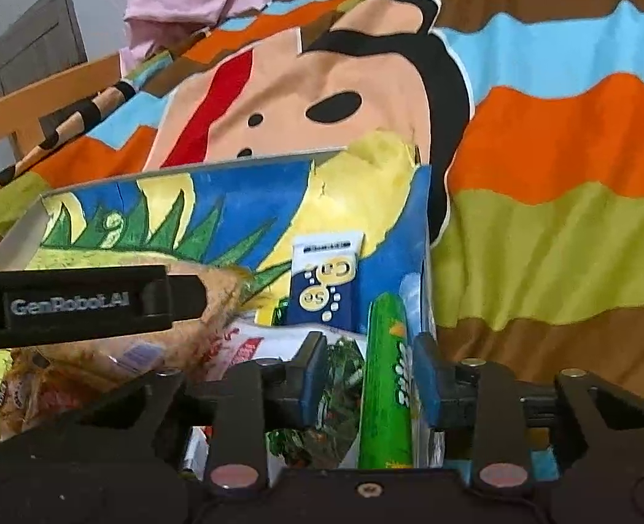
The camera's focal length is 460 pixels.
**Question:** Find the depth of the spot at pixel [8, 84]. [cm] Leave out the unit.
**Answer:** 155.6

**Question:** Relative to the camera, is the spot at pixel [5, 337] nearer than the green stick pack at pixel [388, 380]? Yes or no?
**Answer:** Yes.

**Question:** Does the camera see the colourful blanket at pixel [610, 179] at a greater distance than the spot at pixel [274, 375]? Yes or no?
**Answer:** Yes.

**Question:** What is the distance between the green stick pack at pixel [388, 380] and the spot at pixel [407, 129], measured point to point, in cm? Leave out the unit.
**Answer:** 20.7

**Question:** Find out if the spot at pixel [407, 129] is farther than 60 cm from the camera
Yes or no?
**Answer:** No.

